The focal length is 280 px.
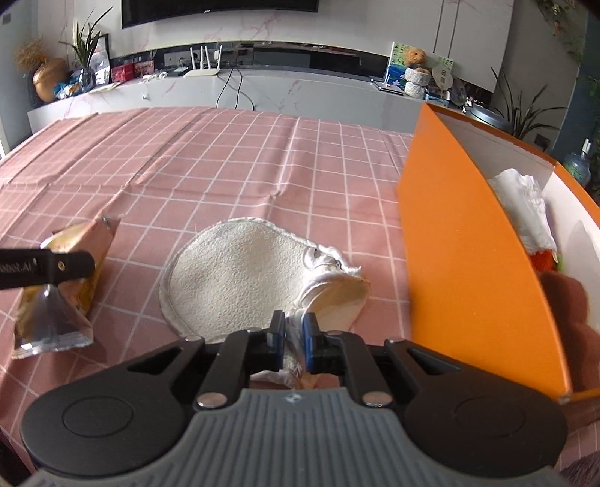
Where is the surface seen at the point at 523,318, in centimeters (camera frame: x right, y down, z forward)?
(8.4, 2.4, 7.7)

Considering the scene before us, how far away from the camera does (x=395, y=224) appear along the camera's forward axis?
0.277 metres

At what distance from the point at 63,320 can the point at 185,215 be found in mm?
162

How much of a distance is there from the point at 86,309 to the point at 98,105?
6.105 ft

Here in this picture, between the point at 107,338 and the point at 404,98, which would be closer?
the point at 107,338

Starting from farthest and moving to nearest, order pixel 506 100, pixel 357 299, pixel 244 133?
pixel 506 100 → pixel 244 133 → pixel 357 299

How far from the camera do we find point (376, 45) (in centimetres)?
122.5

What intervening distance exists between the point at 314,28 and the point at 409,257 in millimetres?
1583

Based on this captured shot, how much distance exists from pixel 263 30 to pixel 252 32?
0.068m

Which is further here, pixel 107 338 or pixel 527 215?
pixel 527 215

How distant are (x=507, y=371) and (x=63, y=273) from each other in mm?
235

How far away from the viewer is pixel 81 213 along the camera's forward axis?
0.833 ft

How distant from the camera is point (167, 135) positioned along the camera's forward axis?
399 millimetres

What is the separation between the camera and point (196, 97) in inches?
51.38

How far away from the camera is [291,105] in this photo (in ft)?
4.345

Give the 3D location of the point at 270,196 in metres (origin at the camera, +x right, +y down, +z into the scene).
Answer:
(-0.026, -0.059, 0.287)

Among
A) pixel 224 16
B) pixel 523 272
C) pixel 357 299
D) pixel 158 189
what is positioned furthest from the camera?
pixel 224 16

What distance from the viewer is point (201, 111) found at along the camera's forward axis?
49.1 cm

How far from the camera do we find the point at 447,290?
15.0 centimetres

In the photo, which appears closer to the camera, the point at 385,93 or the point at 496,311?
the point at 496,311

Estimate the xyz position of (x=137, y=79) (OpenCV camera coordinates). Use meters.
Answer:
(-1.014, -1.110, 1.330)

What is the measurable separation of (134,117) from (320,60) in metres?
1.292

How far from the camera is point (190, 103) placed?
132.9cm
